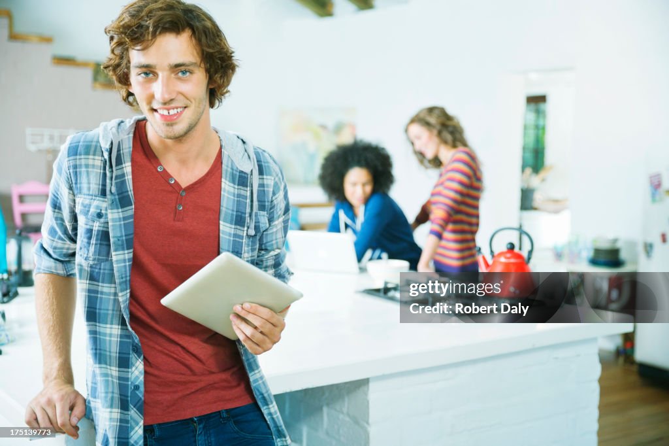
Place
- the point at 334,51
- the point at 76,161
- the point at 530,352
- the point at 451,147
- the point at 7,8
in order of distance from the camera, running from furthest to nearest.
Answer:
the point at 334,51 > the point at 7,8 > the point at 451,147 > the point at 530,352 > the point at 76,161

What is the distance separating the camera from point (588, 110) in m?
4.61

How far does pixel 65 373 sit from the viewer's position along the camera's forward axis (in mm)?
1124

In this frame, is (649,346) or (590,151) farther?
(590,151)

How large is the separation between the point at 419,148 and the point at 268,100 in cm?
419

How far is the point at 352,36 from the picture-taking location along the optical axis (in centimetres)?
661

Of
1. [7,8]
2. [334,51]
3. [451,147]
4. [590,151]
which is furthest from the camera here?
[334,51]

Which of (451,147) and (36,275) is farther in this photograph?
(451,147)

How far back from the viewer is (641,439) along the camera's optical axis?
3031 mm

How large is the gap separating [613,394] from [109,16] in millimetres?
5390

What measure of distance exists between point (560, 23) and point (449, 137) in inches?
90.4

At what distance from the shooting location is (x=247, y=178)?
119cm

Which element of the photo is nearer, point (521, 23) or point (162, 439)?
point (162, 439)

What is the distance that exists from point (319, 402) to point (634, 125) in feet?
11.6

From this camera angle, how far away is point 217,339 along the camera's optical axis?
120 cm

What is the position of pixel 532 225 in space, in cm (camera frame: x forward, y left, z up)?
(693, -221, -3)

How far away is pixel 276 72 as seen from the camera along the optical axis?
23.5 feet

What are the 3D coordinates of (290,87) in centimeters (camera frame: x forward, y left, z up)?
(716, 51, 156)

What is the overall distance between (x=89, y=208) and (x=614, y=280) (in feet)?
12.8

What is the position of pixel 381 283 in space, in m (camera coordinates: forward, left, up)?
(2.41, -0.18, -0.23)

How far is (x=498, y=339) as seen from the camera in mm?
1707

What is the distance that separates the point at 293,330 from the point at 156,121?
845mm

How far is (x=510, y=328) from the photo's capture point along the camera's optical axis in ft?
5.95
